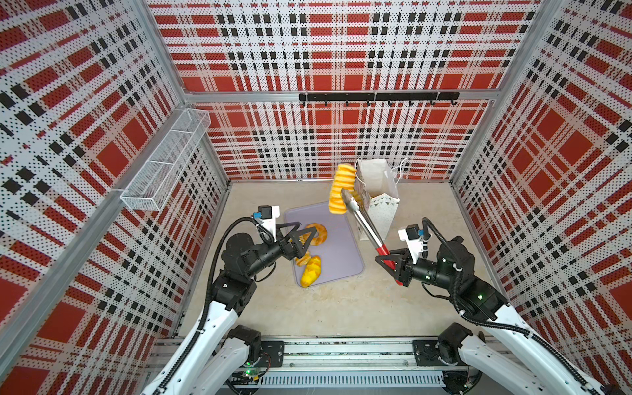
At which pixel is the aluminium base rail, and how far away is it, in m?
(311, 366), 0.741 m
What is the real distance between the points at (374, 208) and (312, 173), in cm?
51.7
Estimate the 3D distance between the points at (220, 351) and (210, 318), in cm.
17.5
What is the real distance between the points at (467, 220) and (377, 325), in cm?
68.0
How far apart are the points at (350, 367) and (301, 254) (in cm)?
41.8
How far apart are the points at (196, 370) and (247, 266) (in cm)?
20.2
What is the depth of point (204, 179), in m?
1.085
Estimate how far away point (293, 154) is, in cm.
116.8
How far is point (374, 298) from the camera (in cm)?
86.1
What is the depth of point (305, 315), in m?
0.830
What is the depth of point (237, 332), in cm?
66.3
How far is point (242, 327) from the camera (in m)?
0.688
